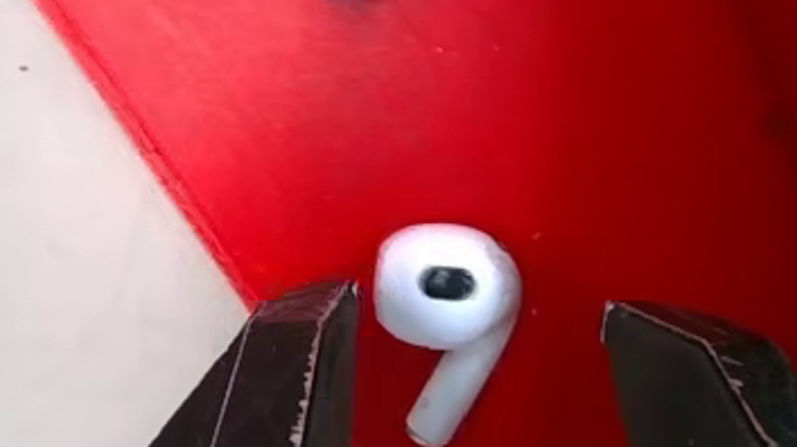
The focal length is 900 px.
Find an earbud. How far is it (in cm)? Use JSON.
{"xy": [445, 281], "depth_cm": 10.2}
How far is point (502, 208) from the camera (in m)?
0.106
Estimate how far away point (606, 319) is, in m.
0.106
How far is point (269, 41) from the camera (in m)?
0.101
